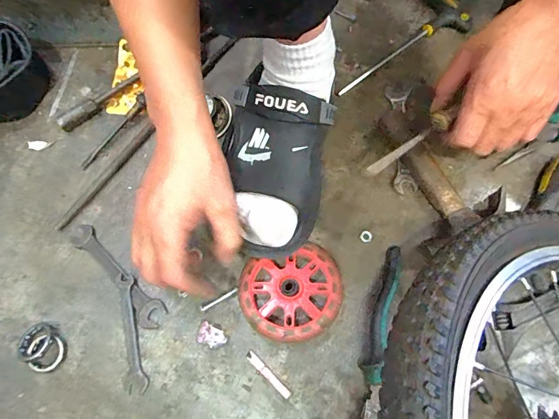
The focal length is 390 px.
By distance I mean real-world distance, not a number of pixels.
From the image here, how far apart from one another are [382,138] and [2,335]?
466 millimetres

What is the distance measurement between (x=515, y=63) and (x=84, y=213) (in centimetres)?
45.7

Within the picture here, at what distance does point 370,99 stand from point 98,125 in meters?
0.344

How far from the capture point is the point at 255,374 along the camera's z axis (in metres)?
0.381

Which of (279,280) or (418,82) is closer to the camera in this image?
(279,280)

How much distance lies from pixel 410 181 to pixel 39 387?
0.438m

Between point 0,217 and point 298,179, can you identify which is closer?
point 298,179

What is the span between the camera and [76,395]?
37.5 centimetres

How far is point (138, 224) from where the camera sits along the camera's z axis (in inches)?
12.69

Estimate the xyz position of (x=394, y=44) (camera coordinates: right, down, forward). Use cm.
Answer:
(15.5, -22.2, 51.9)

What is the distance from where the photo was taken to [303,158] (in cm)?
38.1

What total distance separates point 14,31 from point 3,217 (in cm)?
21.9

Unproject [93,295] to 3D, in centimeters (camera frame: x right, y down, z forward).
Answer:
(-19.7, 9.1, 40.7)

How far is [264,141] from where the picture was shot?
1.254 ft

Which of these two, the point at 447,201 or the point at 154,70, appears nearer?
the point at 154,70

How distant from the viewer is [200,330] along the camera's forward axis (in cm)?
39.7

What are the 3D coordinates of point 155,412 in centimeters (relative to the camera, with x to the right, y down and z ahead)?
(-12.0, 19.5, 37.1)

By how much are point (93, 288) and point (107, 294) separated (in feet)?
0.057

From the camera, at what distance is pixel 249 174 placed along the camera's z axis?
39.2 cm

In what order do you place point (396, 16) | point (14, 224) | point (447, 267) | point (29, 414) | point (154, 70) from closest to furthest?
point (447, 267)
point (154, 70)
point (29, 414)
point (14, 224)
point (396, 16)

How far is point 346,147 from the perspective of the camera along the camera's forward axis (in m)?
0.466

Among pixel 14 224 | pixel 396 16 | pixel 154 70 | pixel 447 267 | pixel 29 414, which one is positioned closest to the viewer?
pixel 447 267

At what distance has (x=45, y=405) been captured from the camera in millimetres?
370
